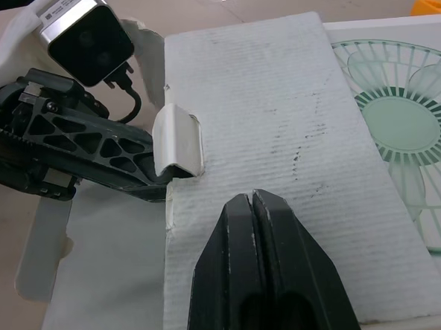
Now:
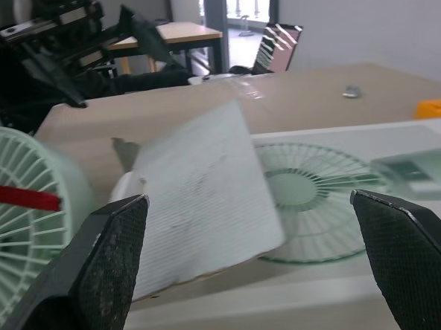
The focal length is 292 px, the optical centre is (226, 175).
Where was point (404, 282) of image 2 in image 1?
on the gripper
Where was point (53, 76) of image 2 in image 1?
out of view
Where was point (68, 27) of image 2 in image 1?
out of view
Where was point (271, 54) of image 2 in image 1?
out of view
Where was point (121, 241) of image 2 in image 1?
on the gripper
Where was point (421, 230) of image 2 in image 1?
on the gripper
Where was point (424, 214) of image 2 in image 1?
on the gripper
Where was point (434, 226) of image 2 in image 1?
on the gripper
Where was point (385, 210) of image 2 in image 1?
on the gripper
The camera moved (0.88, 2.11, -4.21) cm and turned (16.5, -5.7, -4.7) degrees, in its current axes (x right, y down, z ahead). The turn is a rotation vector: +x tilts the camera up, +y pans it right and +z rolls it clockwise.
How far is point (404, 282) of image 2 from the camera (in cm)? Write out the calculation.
Same point in image 1: it moves with the camera, so can't triangulate
Depth by eye ≈ 7.2 cm
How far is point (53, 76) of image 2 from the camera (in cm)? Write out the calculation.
Same point in image 1: out of view, so can't triangulate
Depth by eye ≈ 22.3 cm
